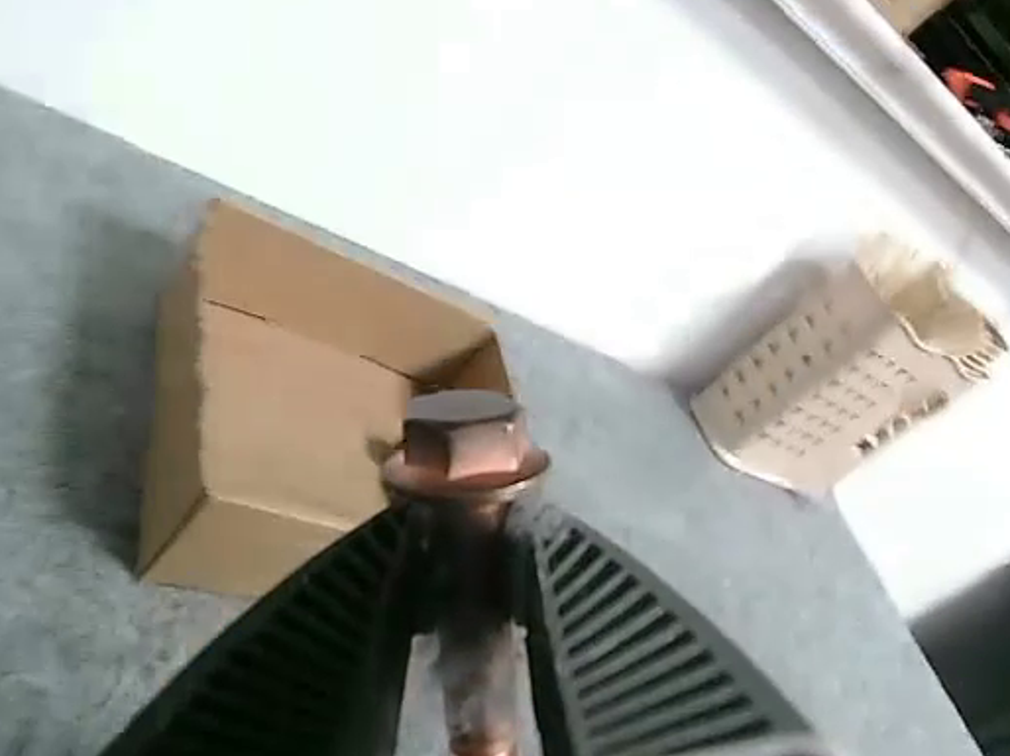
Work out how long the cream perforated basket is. about 0.187 m
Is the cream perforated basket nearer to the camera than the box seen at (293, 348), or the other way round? the box
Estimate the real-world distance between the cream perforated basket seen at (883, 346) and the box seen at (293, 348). about 0.372 m
